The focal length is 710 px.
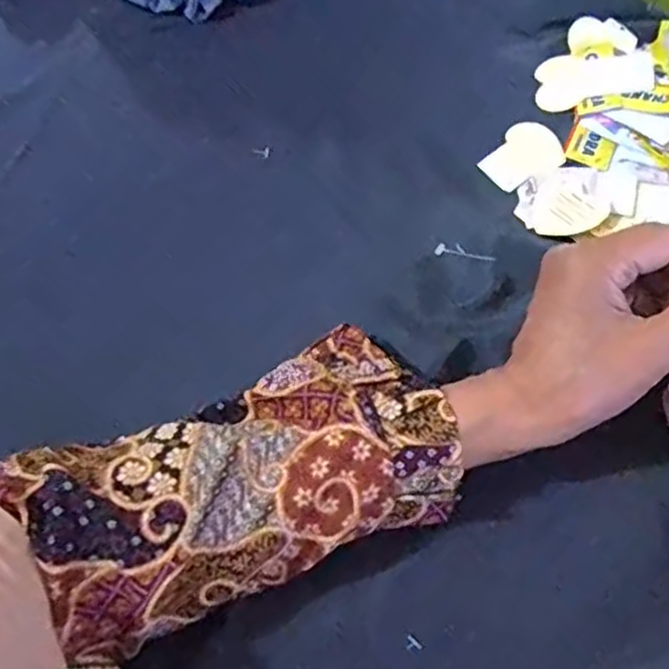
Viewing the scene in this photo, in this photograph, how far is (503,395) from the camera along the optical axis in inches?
12.19

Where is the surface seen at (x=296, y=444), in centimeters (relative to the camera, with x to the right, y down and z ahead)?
(-1.5, 4.6, 31.3)

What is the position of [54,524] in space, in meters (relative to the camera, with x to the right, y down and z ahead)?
(-0.107, 0.073, 0.300)

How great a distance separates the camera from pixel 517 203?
16.49 inches

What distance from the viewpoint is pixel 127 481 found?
311 mm

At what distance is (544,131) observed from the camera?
44.1cm

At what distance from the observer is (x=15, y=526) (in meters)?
0.298

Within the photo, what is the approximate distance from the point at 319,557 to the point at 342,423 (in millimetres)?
60

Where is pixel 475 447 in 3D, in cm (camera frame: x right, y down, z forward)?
(6.4, 5.0, 31.1)

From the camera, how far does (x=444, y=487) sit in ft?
1.046

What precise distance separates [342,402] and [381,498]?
0.149 ft

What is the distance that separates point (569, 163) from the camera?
42.4cm

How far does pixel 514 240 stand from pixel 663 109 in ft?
0.429

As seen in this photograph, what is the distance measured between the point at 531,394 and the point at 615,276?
64 millimetres

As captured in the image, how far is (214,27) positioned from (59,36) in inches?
4.35

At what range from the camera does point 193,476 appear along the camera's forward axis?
0.310 metres

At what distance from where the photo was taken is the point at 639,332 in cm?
29.3
